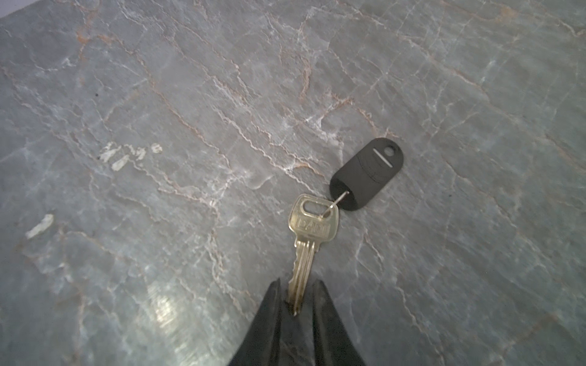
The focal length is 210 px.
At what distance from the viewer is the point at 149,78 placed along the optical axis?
136mm

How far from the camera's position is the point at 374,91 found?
13.1 centimetres

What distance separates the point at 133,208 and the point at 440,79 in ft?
0.650

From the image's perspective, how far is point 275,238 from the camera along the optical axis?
10.6cm

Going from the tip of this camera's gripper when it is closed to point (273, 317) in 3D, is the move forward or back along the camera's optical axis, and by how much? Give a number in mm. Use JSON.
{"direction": "back", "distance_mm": 21}

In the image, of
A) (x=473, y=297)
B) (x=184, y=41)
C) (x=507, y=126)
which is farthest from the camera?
(x=184, y=41)

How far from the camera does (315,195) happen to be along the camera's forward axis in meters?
0.112

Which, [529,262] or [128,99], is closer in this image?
[529,262]

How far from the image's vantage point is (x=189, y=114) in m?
0.128

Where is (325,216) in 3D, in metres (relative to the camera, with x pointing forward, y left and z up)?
(0.107, -0.015, -0.020)

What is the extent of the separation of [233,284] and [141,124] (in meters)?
0.106

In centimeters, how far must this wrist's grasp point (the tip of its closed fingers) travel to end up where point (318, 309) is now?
2.1

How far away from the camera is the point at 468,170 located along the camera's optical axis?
11.5cm

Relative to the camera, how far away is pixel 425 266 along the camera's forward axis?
101mm

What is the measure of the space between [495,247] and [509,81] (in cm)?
10.3

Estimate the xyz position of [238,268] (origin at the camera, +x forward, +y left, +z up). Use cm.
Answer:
(10.2, 2.9, -4.3)

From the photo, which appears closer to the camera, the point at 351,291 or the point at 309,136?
the point at 351,291

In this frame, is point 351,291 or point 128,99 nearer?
point 351,291

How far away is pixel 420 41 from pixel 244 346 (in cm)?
18.8

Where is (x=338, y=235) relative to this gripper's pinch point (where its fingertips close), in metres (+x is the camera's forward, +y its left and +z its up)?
(0.012, -0.023, 0.022)

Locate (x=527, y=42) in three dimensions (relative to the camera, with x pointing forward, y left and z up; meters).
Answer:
(0.141, -0.159, 0.086)

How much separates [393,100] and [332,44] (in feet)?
0.185

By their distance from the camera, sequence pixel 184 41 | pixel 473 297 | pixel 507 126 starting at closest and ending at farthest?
pixel 473 297 < pixel 507 126 < pixel 184 41

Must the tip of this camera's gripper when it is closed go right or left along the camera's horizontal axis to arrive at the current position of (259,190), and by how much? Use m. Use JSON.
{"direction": "left", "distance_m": 0.019}

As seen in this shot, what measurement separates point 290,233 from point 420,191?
0.074 metres

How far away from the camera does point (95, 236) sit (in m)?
0.108

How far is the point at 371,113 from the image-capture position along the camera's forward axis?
12.6 cm
